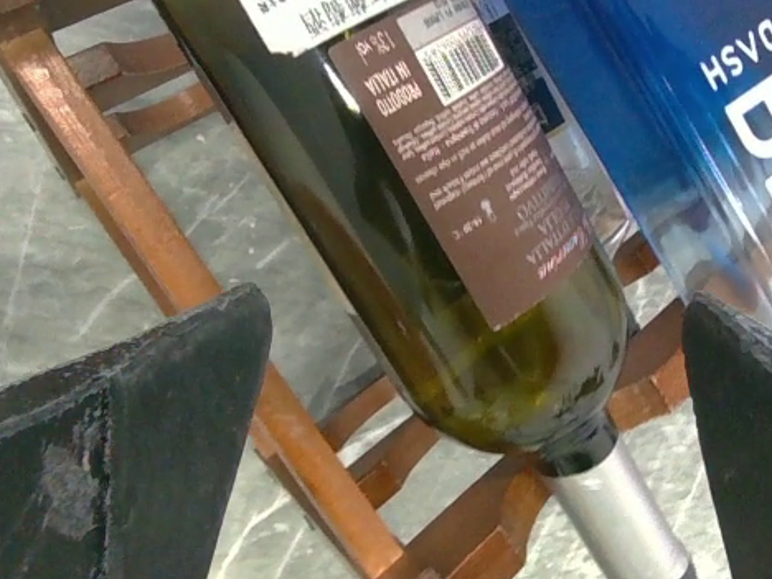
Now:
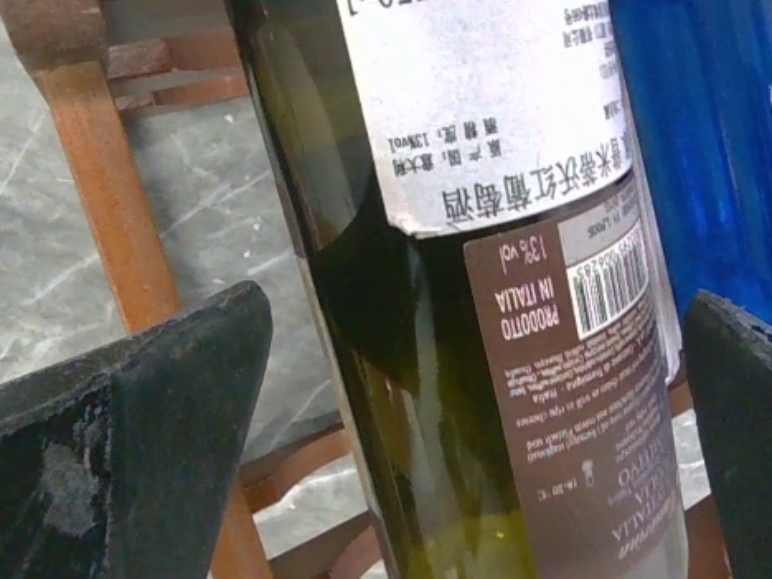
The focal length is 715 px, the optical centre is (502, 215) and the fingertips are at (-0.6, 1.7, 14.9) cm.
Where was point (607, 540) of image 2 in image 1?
[524, 263]
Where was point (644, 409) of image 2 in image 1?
[525, 160]
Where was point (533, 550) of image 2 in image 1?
[465, 282]
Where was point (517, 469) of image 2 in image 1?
[429, 217]
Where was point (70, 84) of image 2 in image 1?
[25, 50]
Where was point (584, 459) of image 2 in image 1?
[481, 199]
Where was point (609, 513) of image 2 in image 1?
[519, 242]
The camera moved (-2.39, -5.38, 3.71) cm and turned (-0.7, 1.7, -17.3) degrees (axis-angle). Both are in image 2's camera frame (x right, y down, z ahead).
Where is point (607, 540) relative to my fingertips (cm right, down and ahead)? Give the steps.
Same point in image 1: (524, 263)
Lens distortion: small
Corrected for the turn = (524, 263) rotated by (0.7, -1.7, 17.3) degrees = (489, 256)
Disparity in y = 256 - 540 = -284 px
Pixels from centre = 256 - 215 = 41 px
Depth = (focal length × move down - pixels from centre × move ahead) / disparity = (715 × (-5.38) - 41 × 3.71) / (-284) = (-3846.7 - 152.11) / (-284) = -3998.81 / (-284) = 14.1 cm
Right of the camera = (x - centre x) × depth / focal length = (607 - 502) × 14.1 / 715 = 2.1 cm
Down from the camera = (y - centre y) × depth / focal length = (540 - 215) × 14.1 / 715 = 6.4 cm
From the fingertips = (right, down, depth) - fingertips = (2.1, 6.4, 14.1) - (-0.6, 1.7, 14.9) = (2.7, 4.7, -0.8) cm
Between the fingers? no
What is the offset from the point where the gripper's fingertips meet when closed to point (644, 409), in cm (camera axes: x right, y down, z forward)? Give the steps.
Same point in image 1: (525, 160)
Lens distortion: small
Corrected for the turn = (525, 160) rotated by (0.7, -1.7, 17.3) degrees = (521, 158)
Disparity in y = 158 - 409 = -251 px
Pixels from centre = 158 - 215 = -57 px
Depth = (focal length × move down - pixels from centre × move ahead) / disparity = (715 × (-5.38) - (-57) × 3.71) / (-251) = (-3846.7 - (-211.47)) / (-251) = -3635.23 / (-251) = 14.5 cm
Right of the camera = (x - centre x) × depth / focal length = (644 - 502) × 14.5 / 715 = 2.9 cm
Down from the camera = (y - centre y) × depth / focal length = (409 - 215) × 14.5 / 715 = 3.9 cm
From the fingertips = (right, down, depth) - fingertips = (2.9, 3.9, 14.5) - (-0.6, 1.7, 14.9) = (3.5, 2.2, -0.4) cm
Between the fingers? maybe
